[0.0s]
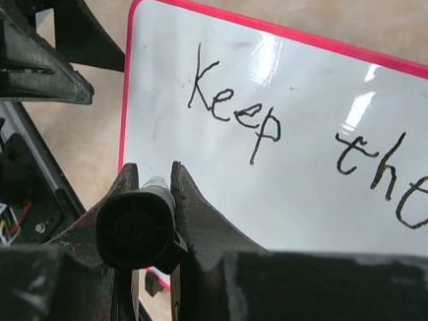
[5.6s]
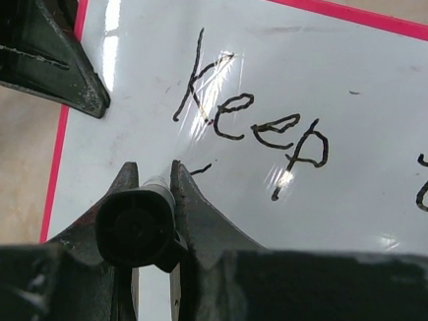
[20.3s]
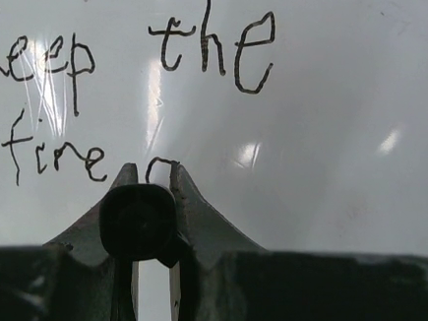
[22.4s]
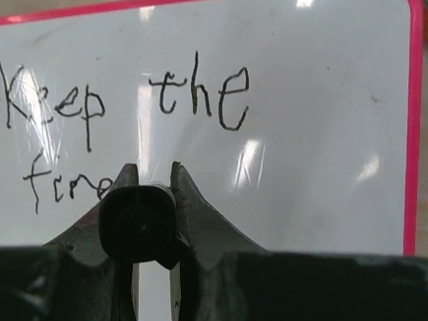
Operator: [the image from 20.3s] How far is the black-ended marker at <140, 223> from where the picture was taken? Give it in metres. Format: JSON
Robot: {"answer_m": 0.081}
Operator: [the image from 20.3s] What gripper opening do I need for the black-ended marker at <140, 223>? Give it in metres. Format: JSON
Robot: {"answer_m": 0.016}
